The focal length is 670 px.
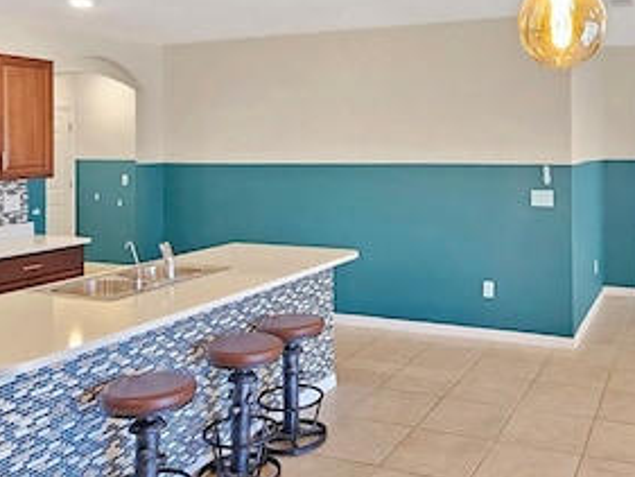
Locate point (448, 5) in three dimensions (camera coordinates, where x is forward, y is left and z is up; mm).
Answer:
(4433, -903, 1596)

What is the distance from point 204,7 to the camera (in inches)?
190

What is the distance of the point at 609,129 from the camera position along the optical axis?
6.31 m

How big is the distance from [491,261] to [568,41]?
11.9 ft

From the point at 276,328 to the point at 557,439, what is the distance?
153 cm

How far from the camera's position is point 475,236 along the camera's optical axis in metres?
5.11

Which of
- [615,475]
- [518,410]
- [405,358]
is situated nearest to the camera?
[615,475]

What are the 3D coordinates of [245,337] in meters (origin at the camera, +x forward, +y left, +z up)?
(3.22, 0.31, -0.46)

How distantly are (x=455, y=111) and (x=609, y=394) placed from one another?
2.40 m

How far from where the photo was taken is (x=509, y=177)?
16.1 feet

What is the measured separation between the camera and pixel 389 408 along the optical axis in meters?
3.88

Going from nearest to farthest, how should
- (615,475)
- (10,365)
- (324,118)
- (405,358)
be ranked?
1. (10,365)
2. (615,475)
3. (405,358)
4. (324,118)

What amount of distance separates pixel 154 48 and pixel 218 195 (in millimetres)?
1482

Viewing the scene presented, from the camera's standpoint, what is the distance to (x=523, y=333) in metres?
4.96

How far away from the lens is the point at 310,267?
3.65m

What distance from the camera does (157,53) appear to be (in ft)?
21.4

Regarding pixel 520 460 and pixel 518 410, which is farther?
pixel 518 410

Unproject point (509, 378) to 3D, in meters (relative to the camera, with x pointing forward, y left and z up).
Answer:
(4.22, -1.26, -0.92)

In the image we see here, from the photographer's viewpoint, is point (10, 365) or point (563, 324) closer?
point (10, 365)

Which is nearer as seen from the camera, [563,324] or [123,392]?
[123,392]

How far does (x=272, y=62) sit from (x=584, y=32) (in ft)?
15.1

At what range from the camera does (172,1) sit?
4643 millimetres

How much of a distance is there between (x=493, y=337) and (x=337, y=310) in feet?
4.62
